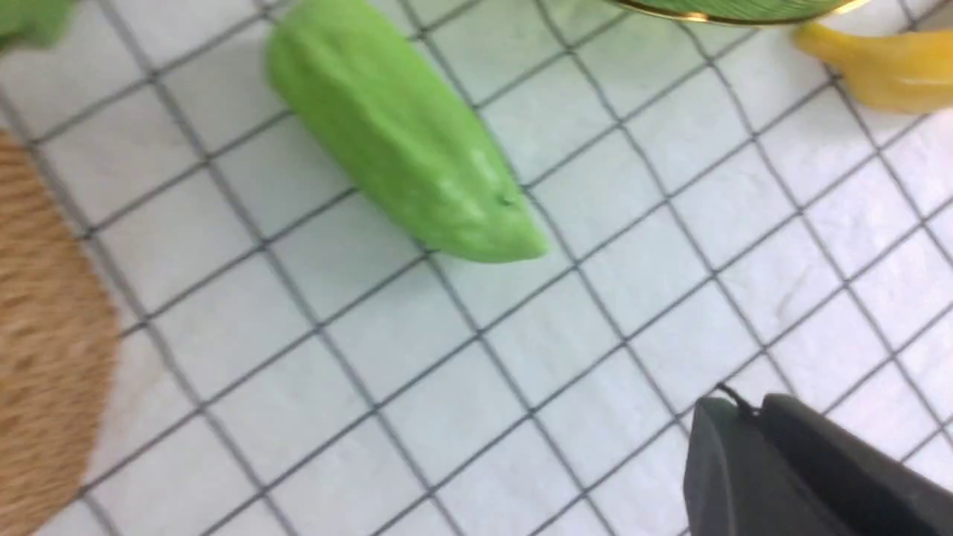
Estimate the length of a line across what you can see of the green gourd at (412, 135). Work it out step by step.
Physical size: about 5.2 cm
Edge pixels: (356, 186), (458, 95)
Apparent size = sqrt((458 - 356)^2 + (186 - 95)^2) = 137 px
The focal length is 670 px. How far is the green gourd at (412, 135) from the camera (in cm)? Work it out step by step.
Distance = focal length * physical size / apparent size = 670 * 5.2 / 137 = 25.4 cm
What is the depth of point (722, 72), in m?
0.312
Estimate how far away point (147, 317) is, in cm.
26.2
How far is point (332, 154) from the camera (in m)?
0.262
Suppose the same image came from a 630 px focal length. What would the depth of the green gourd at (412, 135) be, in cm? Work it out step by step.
Distance = focal length * physical size / apparent size = 630 * 5.2 / 137 = 23.9 cm
